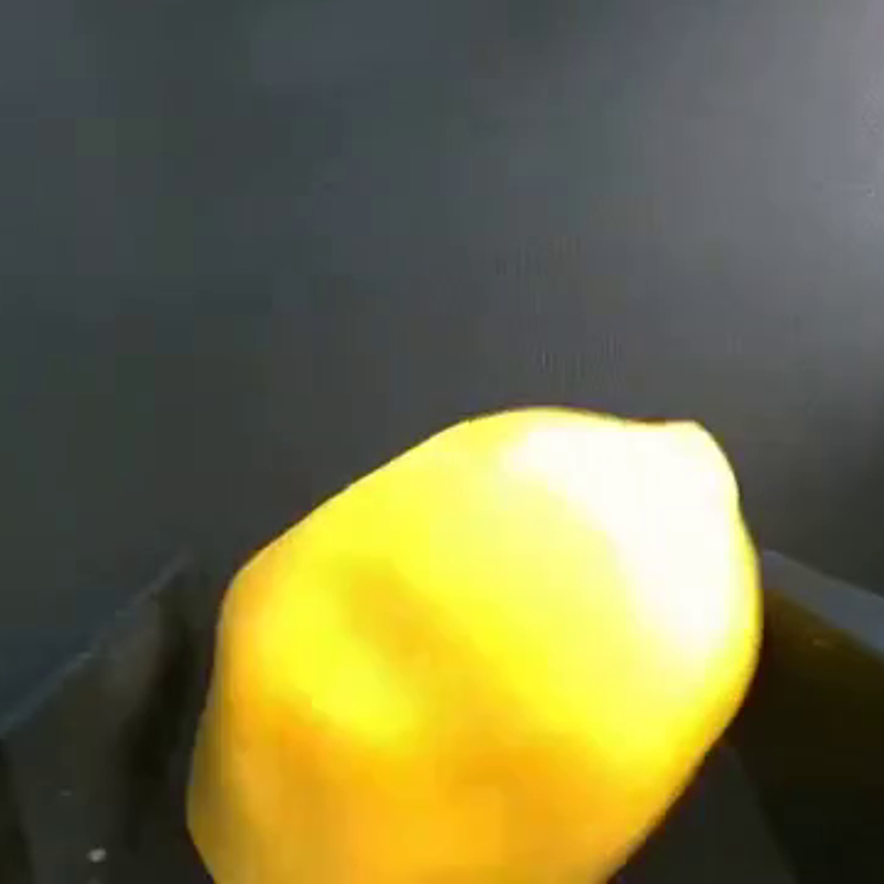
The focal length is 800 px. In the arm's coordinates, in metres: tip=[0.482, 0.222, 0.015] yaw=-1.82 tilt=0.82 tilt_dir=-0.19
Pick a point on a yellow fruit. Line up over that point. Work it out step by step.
Yellow fruit: at (484, 642)
Spot straight below the gripper: (466, 579)
Offset right in the picture ≈ 0.002 m
Offset up in the picture ≈ -0.014 m
Picture right, in the arm's axes = (cos(yaw), sin(yaw)) = (cos(-1.82), sin(-1.82)) = (-0.247, -0.969)
Picture up, in the arm's axes = (-sin(yaw), cos(yaw)) = (0.969, -0.247)
Move = offset right × picture right + offset up × picture up = 0.002 × (-0.247, -0.969) + (-0.014) × (0.969, -0.247) = (-0.014, 0.002) m
Goal = tip + move = (0.482, 0.222) + (-0.014, 0.002) = (0.468, 0.224) m
Distance to move = √((-0.014)² + 0.002²) = 0.014 m
Already lined up (within 0.02 m)? 0.014 < 0.02, so yes
